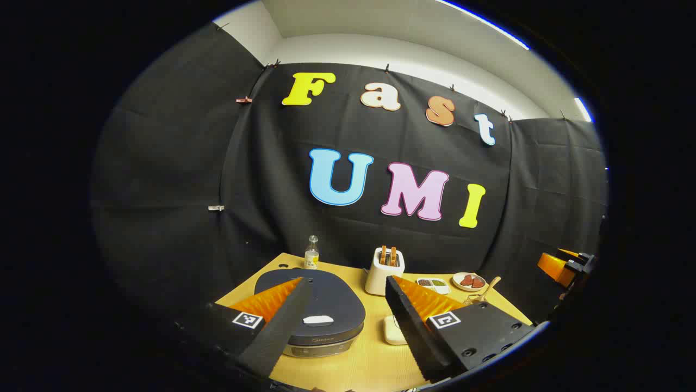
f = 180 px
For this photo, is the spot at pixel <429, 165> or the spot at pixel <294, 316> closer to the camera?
spot at pixel <294, 316>
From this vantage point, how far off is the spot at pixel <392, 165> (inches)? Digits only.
35.3
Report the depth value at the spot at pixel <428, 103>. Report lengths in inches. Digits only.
34.9
